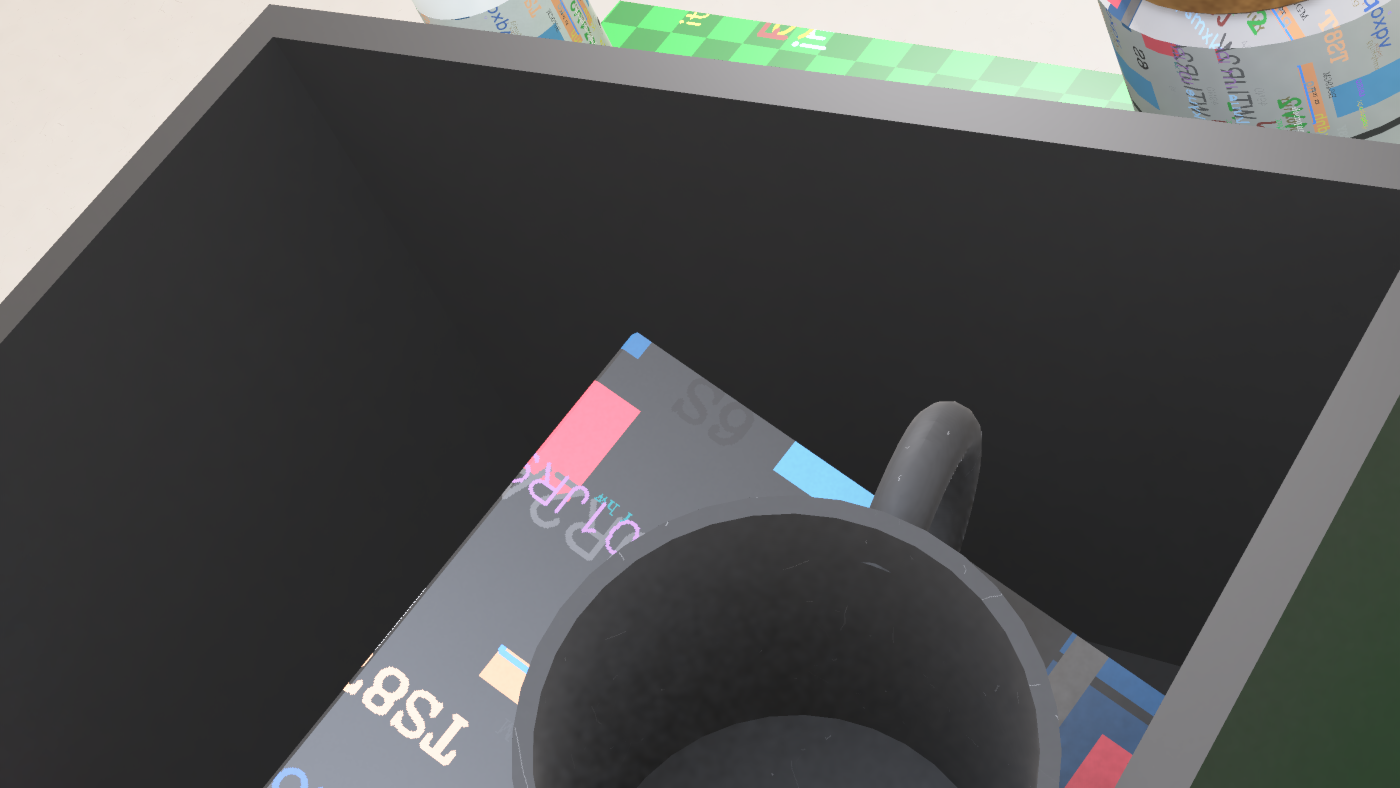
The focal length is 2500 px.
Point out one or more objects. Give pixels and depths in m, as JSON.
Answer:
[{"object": "mug", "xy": [798, 648], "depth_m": 0.414}]

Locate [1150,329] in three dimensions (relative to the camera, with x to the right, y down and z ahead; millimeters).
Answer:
(86, -12, 475)

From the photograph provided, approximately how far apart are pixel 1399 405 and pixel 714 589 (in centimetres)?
10.8

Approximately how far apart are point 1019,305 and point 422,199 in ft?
0.546

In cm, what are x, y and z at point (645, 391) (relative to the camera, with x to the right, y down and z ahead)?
(-1.0, 0.0, 46.8)

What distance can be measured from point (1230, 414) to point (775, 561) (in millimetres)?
136

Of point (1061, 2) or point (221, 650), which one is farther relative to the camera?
point (1061, 2)

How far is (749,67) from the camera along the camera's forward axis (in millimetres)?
497

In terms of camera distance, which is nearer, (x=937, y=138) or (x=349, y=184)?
(x=937, y=138)

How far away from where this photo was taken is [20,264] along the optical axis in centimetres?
226.7

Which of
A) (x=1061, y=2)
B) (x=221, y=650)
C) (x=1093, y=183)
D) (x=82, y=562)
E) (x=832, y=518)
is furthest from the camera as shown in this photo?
(x=1061, y=2)

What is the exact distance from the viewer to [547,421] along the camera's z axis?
65.1 cm

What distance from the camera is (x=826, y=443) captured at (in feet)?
1.899

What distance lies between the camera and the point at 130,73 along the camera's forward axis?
242.6 centimetres

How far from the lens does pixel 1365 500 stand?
0.376 meters

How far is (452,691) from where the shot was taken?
1.472 feet

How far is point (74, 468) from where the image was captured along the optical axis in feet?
1.806

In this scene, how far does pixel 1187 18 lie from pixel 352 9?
187.1 cm
